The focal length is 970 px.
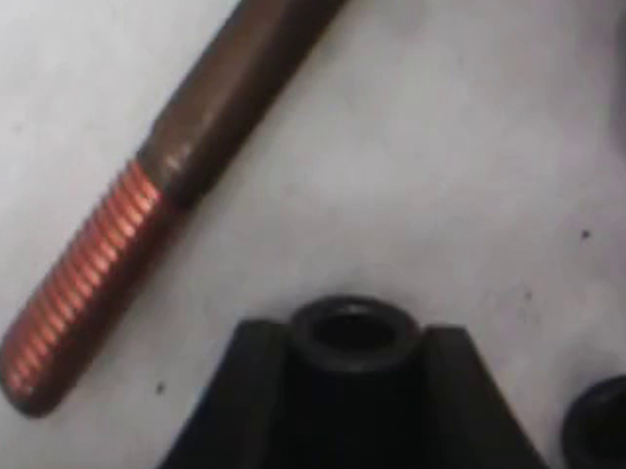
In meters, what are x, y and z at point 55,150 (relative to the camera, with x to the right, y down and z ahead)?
(-0.029, -0.010, 0.111)

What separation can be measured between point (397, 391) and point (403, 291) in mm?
26

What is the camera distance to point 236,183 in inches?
4.54

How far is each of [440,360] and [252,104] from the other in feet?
0.114

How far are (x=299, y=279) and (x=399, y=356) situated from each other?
0.079ft

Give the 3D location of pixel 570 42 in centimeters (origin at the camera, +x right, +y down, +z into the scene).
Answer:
(3.1, -2.3, 11.5)

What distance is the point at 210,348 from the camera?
4.81 inches

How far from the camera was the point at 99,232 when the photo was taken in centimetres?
10.7

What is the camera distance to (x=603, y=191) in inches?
4.83

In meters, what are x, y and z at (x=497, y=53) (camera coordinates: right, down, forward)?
(0.022, -0.022, 0.114)

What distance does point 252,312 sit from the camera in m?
0.121

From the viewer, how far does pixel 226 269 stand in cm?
11.9

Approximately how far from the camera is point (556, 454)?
0.134 metres

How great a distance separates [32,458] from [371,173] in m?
0.054

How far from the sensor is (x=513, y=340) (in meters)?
0.128

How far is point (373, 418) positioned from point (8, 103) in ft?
0.172

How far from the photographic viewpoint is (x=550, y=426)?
133 millimetres
